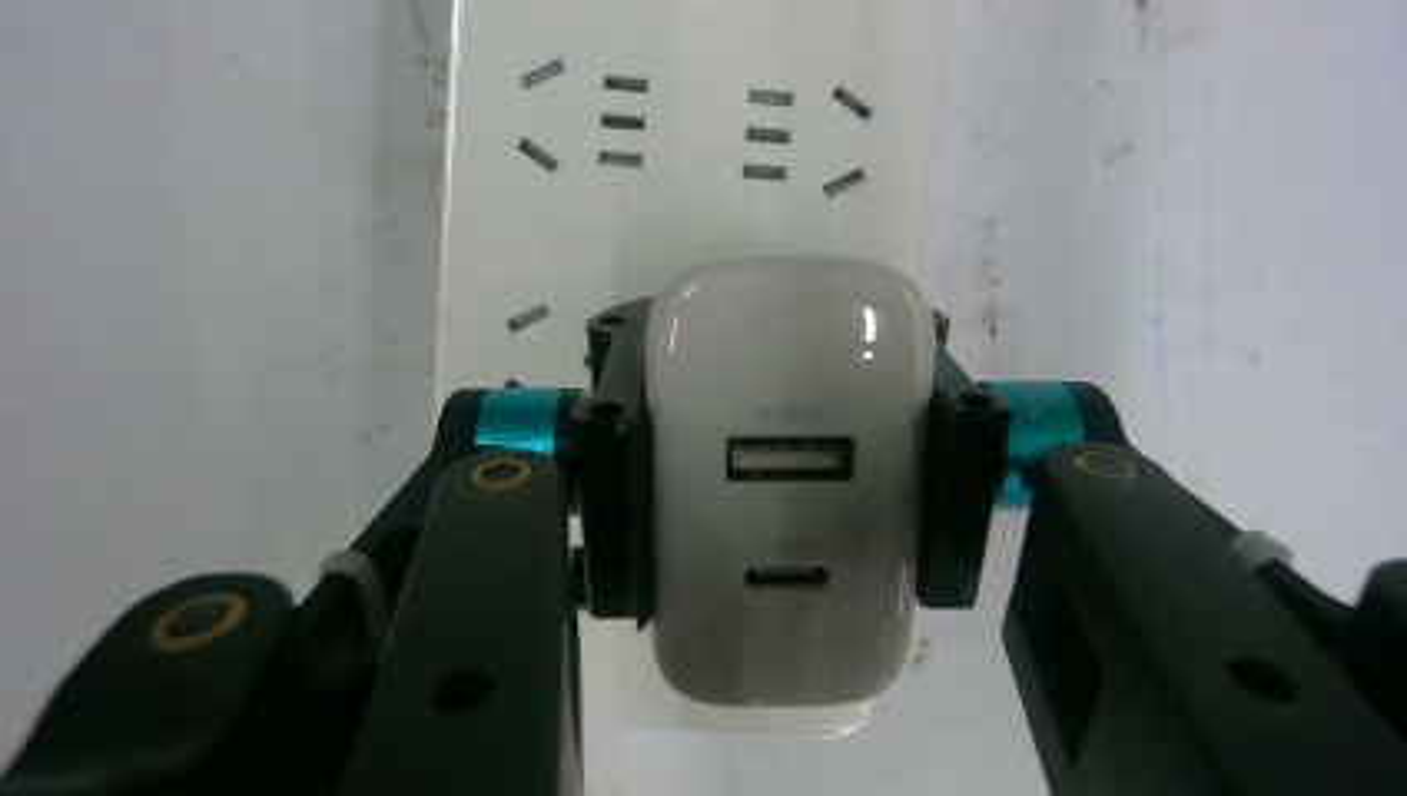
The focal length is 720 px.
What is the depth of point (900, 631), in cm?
9.6
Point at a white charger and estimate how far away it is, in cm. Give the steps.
Location: (791, 482)
Endpoints: (788, 260), (788, 704)
Size in pixels = 704 − 260 = 444 px
True size ≈ 5.9 cm
Distance = focal length × true size ÷ size in pixels = 720 × 5.9 ÷ 444 = 9.6 cm
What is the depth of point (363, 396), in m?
0.159
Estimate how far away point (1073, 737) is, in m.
0.067
